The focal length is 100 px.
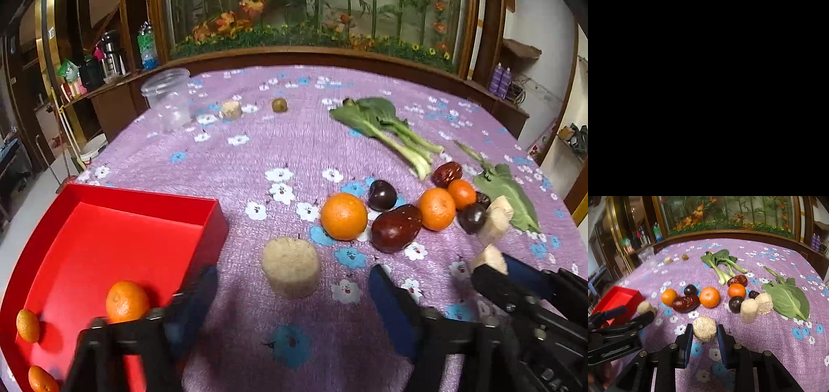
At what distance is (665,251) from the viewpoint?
54.9cm

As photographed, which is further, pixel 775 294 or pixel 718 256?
pixel 718 256

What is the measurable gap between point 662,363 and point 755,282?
238 mm

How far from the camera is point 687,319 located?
0.17 meters

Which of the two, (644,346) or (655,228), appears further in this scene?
(655,228)

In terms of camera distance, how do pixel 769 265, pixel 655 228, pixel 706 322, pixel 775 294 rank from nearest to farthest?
pixel 706 322 < pixel 775 294 < pixel 769 265 < pixel 655 228

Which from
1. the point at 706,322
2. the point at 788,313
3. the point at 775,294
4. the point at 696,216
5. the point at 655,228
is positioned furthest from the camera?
the point at 655,228

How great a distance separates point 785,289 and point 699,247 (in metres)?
0.45

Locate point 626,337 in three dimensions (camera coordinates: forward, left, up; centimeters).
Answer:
(7.3, 8.5, -4.4)

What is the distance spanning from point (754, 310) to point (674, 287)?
0.650 feet

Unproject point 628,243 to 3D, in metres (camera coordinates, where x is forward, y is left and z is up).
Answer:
(1.253, 1.436, 0.964)

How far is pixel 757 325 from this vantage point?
14.5 centimetres

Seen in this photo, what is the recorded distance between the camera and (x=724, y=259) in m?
0.30

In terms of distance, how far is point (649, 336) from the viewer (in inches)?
5.99

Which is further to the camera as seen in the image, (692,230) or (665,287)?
(692,230)

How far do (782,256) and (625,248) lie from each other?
2.28 metres

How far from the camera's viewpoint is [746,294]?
0.653 ft

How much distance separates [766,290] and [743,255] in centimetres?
20.3

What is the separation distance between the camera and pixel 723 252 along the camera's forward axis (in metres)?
0.32

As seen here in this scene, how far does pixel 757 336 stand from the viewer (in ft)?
0.43

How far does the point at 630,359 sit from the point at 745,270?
32.7cm

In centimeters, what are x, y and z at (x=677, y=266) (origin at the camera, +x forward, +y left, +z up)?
(34.4, 10.8, 9.9)

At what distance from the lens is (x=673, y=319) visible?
176 millimetres
